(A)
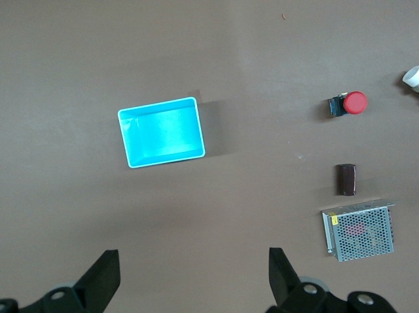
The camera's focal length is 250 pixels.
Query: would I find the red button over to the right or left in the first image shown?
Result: right
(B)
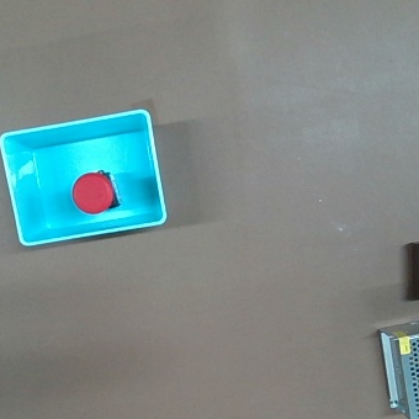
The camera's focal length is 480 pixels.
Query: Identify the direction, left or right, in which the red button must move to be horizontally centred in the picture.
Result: right
